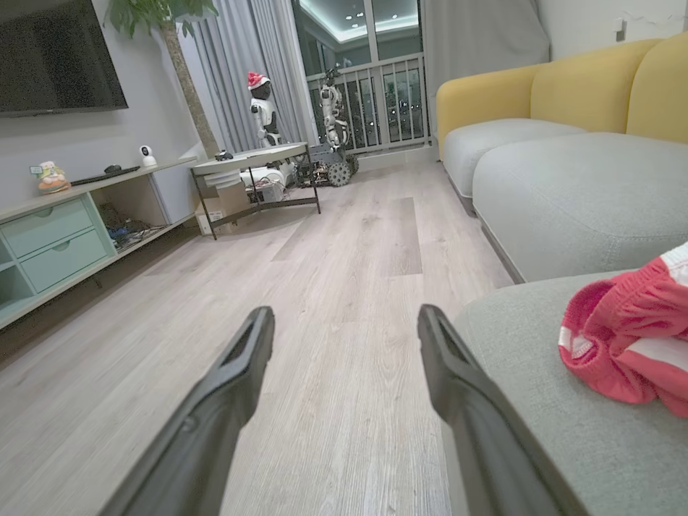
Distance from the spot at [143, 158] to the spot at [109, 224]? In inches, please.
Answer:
22.1 in
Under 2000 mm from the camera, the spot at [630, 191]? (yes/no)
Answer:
Yes
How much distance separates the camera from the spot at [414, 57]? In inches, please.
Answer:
141.9 in
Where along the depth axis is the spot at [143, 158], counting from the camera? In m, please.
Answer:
2.469 m
